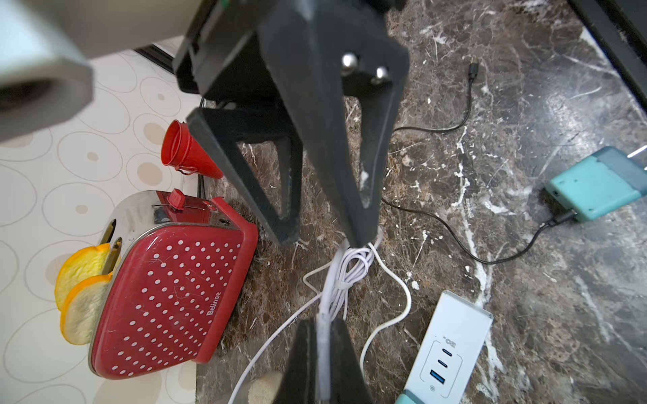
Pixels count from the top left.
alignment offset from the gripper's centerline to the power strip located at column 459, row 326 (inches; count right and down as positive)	5.1, 4.1
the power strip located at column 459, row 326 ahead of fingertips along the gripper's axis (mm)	77
